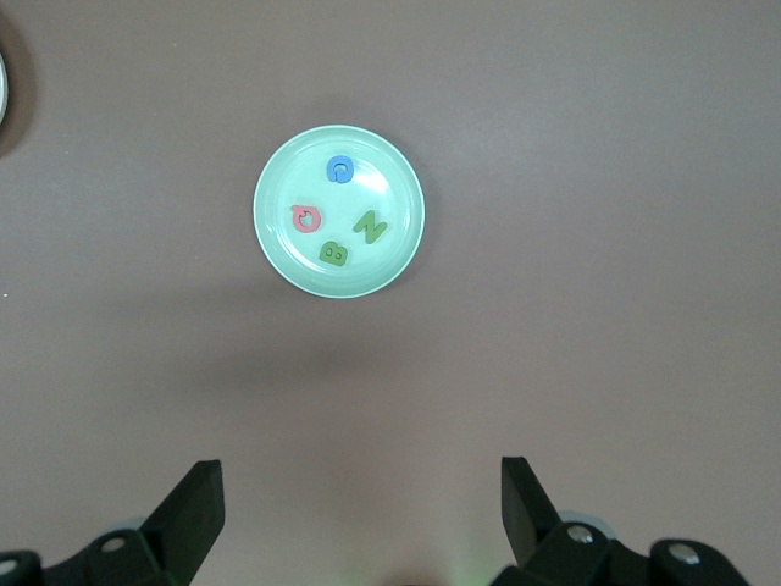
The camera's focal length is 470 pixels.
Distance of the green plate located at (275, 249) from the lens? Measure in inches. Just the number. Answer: 22.1
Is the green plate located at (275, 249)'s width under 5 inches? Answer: Nope
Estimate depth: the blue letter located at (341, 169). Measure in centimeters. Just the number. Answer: 55.5
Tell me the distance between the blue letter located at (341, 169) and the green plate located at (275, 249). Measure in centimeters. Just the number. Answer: 12.3
